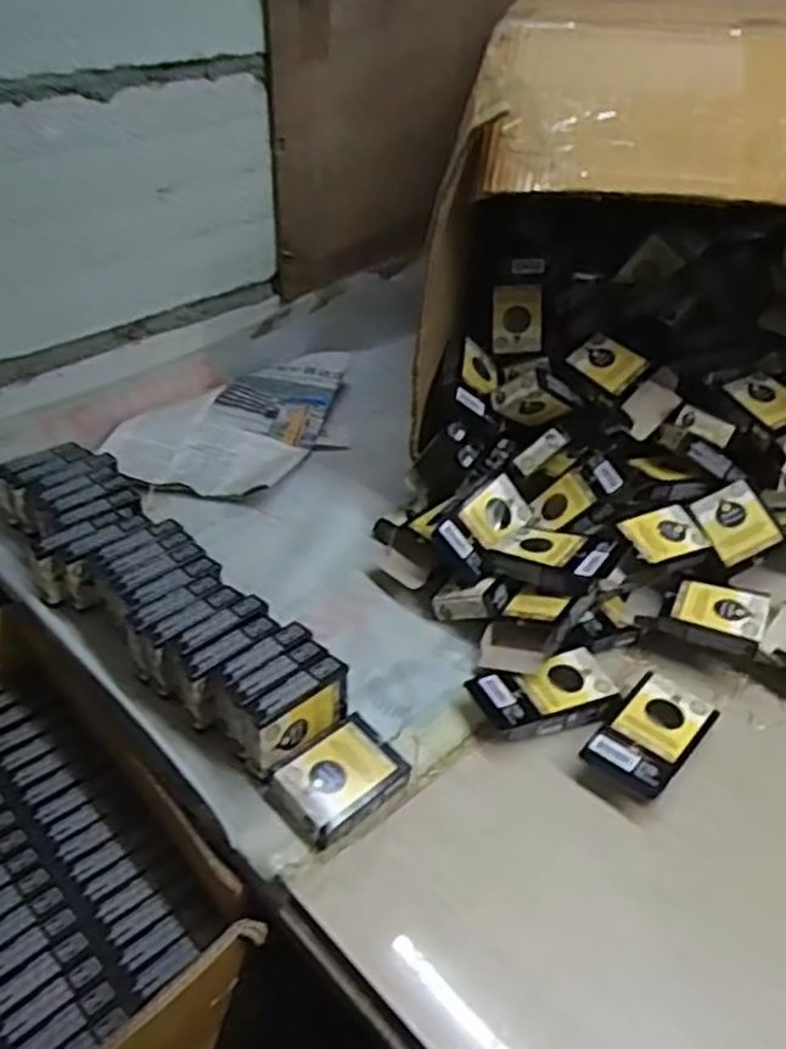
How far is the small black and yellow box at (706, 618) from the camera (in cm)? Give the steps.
Opposite edges: (666, 604), (766, 629)
Actual span ≈ 7.5 cm
Apparent span = sqrt((766 - 666)^2 + (629 - 604)^2) = 103 px
Focal length ≈ 820 px
Distance = focal length * actual span / apparent span = 820 * 7.5 / 103 = 59.7 cm
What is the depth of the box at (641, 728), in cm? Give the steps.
Opposite edges: (684, 691), (611, 785)
Actual span ≈ 8.0 cm
Apparent span = sqrt((684 - 611)^2 + (785 - 691)^2) = 119 px
Distance = focal length * actual span / apparent span = 820 * 8.0 / 119 = 55.1 cm
